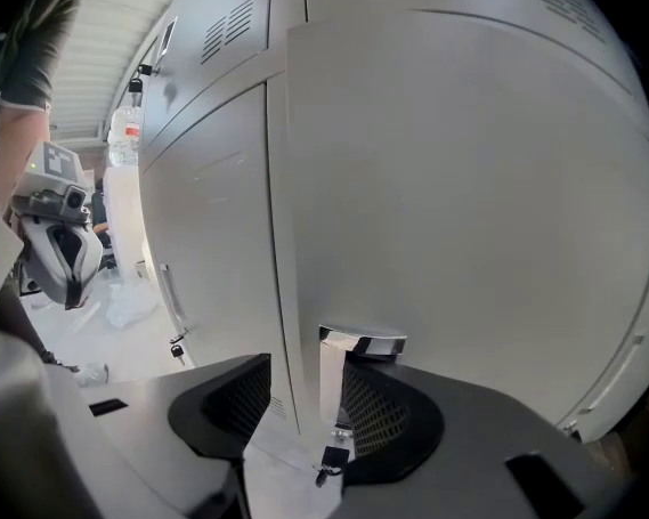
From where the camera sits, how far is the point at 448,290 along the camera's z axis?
0.256ft

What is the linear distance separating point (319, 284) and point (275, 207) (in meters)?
0.056

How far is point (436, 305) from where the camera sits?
82 mm

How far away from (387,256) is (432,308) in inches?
1.51

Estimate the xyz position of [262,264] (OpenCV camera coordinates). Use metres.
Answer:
(-0.045, 0.003, 0.120)

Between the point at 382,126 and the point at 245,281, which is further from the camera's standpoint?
the point at 245,281

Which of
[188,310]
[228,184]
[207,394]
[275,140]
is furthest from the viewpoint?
[188,310]

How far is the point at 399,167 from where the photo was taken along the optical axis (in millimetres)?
72

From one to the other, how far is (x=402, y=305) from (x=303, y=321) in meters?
0.069

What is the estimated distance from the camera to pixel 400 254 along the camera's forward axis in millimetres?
83

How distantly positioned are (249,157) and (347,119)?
6.7cm

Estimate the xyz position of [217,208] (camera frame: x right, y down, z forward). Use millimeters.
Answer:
(-87, -43, 124)

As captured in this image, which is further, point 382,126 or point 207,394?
point 382,126

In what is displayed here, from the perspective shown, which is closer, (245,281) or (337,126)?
(337,126)

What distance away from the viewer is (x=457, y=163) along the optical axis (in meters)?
0.062

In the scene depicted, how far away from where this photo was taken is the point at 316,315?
0.114m

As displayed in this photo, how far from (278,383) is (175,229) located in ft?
0.715

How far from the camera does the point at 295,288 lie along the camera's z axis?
11.4cm

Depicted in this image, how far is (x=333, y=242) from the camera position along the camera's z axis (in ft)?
0.314

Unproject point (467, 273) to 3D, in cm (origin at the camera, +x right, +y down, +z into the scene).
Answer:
(7.0, 0.6, 7.3)

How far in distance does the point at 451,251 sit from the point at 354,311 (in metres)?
0.063

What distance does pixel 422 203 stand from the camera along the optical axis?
0.241 feet

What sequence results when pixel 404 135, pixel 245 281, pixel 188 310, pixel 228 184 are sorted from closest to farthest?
pixel 404 135 < pixel 228 184 < pixel 245 281 < pixel 188 310
